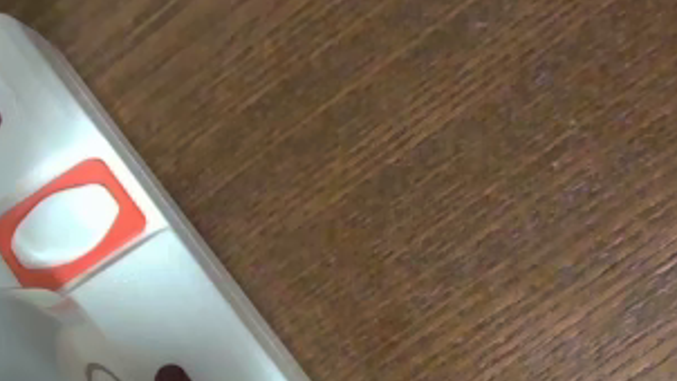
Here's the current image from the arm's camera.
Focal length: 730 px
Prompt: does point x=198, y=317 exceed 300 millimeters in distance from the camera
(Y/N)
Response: N

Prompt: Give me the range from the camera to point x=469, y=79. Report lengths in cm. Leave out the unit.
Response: 13.5

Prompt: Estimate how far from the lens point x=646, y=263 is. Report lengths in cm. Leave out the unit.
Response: 12.7

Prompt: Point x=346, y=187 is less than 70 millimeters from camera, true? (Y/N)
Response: N

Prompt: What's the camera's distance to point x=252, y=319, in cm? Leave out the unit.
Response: 12.1

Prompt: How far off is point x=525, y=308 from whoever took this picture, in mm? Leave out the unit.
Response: 127

